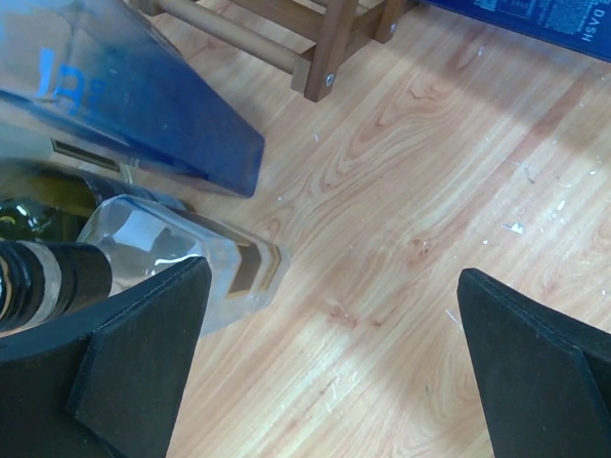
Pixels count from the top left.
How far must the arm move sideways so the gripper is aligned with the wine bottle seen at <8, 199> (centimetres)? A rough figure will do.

left 15

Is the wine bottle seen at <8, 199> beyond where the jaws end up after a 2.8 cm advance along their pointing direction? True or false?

true

